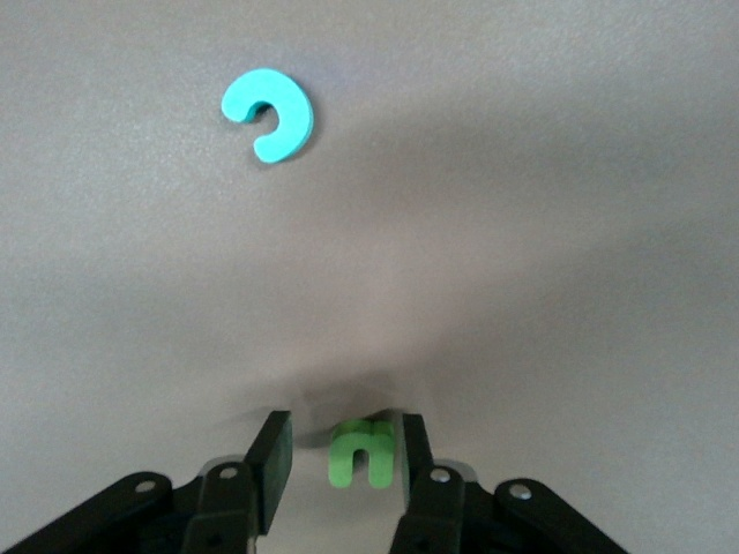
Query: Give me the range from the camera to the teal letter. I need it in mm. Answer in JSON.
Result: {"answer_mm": 125}
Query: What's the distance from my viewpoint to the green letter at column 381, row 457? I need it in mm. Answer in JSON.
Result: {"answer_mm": 154}
